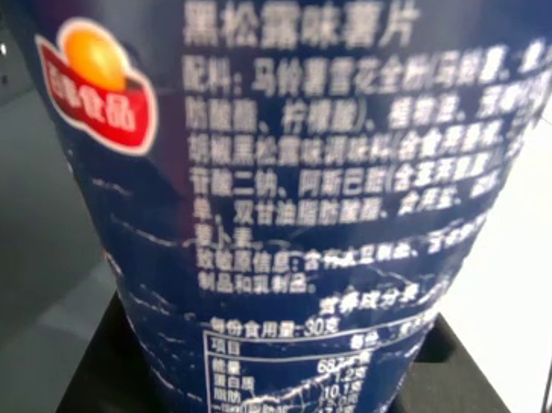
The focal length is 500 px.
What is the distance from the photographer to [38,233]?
0.936 feet

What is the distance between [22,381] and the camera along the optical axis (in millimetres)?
223

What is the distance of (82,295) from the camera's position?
26.9cm

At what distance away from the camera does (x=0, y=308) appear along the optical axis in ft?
0.801

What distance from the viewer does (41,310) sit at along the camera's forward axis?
25.3cm

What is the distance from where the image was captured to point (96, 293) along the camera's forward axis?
0.273m

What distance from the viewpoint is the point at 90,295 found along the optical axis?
0.270 metres

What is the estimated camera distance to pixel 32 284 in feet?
0.856

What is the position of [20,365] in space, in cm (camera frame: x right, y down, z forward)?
(-12.7, 7.9, 22.9)

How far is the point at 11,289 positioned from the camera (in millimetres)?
254
